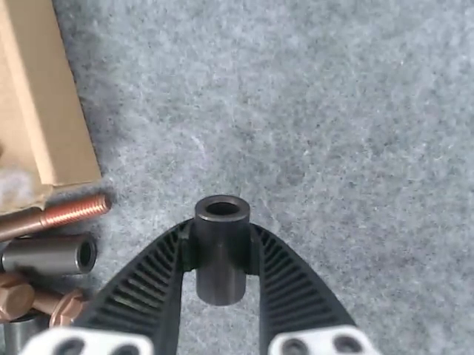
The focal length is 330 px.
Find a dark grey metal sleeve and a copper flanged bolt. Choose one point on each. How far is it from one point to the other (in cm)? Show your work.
Dark grey metal sleeve: at (63, 254), depth ≈ 14.8 cm
Copper flanged bolt: at (17, 293), depth ≈ 14.0 cm
Offset across the image ≈ 2.1 cm
Depth offset = 14.8 - 14.0 = 0.8 cm
Distance = √(offset across the image² + depth offset²) = √(2.1² + 0.8²) = 2.2 cm
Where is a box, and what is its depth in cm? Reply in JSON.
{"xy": [47, 151], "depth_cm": 12.2}
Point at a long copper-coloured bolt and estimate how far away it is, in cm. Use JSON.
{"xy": [92, 206], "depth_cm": 15.6}
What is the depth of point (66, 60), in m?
0.16
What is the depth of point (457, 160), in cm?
15.2
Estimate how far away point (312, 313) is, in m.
0.08
